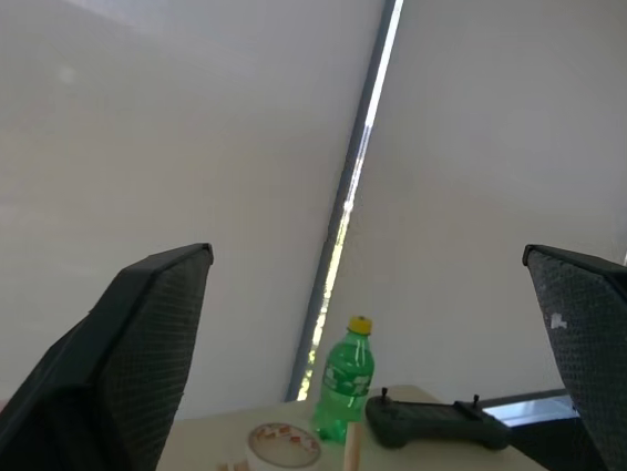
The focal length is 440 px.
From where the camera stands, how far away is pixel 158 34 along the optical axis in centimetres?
63.3

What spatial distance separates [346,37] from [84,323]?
838 millimetres

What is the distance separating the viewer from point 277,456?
0.496 metres

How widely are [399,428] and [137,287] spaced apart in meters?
0.593

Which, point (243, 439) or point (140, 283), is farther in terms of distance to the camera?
point (243, 439)

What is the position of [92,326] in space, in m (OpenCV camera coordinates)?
(-0.033, 0.014, 0.067)

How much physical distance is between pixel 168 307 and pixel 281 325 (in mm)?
829

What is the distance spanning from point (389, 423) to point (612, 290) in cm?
58.0

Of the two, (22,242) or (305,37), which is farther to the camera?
(305,37)

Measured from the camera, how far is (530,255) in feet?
0.330

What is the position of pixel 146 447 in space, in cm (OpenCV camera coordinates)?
(-2.7, 3.4, 7.2)

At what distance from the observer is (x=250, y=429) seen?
559 mm

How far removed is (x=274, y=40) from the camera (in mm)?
733

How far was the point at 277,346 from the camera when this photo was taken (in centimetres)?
89.8

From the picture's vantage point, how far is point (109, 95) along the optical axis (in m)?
0.616

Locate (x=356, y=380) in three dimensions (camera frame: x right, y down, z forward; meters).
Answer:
(0.055, 0.185, 0.563)

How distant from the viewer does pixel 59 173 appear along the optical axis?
23.81 inches

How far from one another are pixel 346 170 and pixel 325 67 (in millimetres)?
199

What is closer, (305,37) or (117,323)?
(117,323)

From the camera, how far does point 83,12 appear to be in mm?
579

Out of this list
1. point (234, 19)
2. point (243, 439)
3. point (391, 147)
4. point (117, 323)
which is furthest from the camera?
point (391, 147)

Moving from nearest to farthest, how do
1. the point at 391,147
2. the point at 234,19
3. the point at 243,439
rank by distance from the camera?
the point at 243,439 → the point at 234,19 → the point at 391,147
